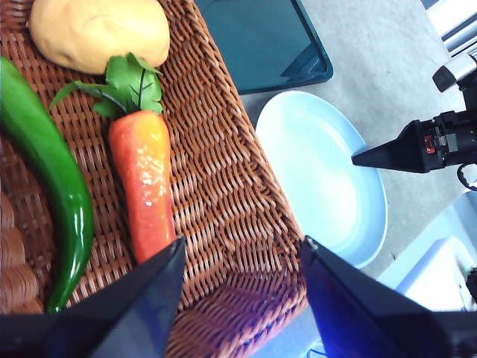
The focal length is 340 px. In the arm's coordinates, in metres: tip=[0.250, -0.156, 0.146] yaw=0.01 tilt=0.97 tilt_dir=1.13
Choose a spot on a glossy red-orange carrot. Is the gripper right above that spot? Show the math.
Glossy red-orange carrot: pixel (145, 182)
Going straight down, the gripper lands at: (141, 295)
Error right in the picture ≈ -0.018 m
Error up in the picture ≈ 0.063 m
Picture right, in the arm's axes = (cos(yaw), sin(yaw)) = (cos(0.01), sin(0.01)) = (1.000, 0.010)
Picture up, in the arm's axes = (-sin(yaw), cos(yaw)) = (-0.010, 1.000)
Move = error right * picture right + error up * picture up = -0.018 * (1.000, 0.010) + 0.063 * (-0.010, 1.000) = (-0.019, 0.063) m
Goal = tip + move = (0.250, -0.156) + (-0.019, 0.063) = (0.231, -0.093) m
Distance to move = sqrt((-0.019)^2 + 0.063^2) = 0.066 m
Lined up (within 0.02 m)? 0.066 >= 0.02, so no
